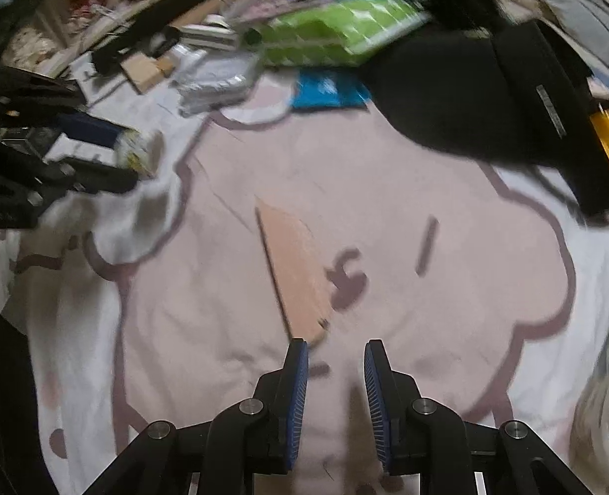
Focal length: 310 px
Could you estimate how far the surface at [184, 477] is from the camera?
approx. 59 mm
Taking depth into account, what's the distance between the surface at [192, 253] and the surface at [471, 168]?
approx. 199 mm
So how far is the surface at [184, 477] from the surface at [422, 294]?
approx. 142 mm
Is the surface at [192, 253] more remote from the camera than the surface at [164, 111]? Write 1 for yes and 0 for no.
0
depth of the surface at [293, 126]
approx. 228 mm
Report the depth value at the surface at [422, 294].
approx. 157 mm
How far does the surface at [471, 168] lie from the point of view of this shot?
approx. 192 mm
